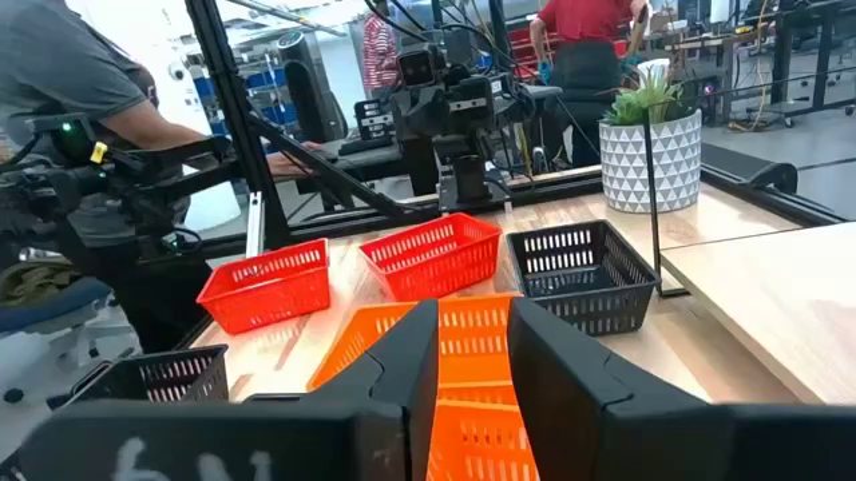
Relative to the red basket seen at x=265, y=289, is steering to the right a move toward or away from it? Answer in JSON.

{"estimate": "away from"}

To move the black basket seen at x=583, y=274 closer to the middle of the picture, which way would it have to go, left or right? Answer in JSON.

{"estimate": "left"}

